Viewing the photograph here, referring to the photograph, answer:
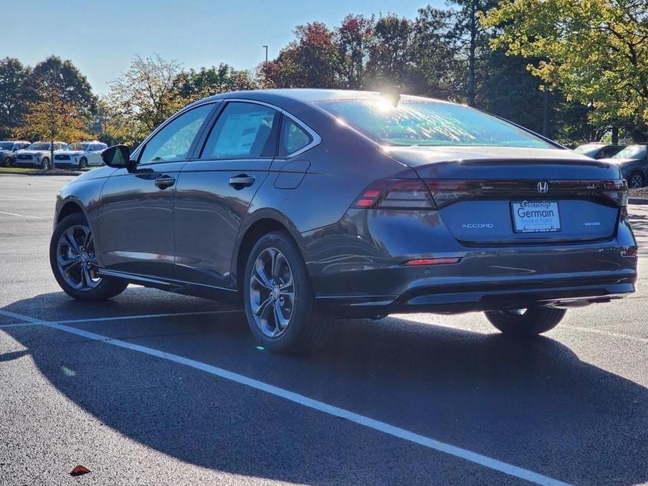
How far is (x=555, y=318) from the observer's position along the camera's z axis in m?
6.67

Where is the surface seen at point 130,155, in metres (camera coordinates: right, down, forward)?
(-1.54, -0.69, 7.68)

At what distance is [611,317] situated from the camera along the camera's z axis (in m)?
7.53

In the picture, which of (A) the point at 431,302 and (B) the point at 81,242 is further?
(B) the point at 81,242

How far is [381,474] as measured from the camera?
12.4 feet

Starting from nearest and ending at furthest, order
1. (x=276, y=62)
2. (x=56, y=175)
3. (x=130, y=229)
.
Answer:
(x=130, y=229) → (x=56, y=175) → (x=276, y=62)

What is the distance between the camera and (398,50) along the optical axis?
72.3 meters

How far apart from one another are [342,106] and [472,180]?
1.32 metres

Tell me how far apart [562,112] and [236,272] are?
5884 centimetres

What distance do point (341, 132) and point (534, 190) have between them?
1184 millimetres

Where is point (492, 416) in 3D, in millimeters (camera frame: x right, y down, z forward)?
(811, 831, 4636)

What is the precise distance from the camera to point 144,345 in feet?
20.6

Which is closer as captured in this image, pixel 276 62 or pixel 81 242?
pixel 81 242

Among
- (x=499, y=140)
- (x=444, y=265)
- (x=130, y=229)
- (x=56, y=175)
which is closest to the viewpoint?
(x=444, y=265)

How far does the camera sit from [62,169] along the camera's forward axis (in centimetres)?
5558

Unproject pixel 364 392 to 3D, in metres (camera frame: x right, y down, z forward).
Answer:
(0.21, 0.78, 5.07)

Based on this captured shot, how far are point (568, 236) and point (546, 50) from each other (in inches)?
1023

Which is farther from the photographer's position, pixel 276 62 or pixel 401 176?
pixel 276 62

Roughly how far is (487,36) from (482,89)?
483 inches

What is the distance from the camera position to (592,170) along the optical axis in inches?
219

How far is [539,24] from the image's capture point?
1173 inches

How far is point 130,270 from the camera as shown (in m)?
7.46

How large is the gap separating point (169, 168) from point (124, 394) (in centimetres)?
244
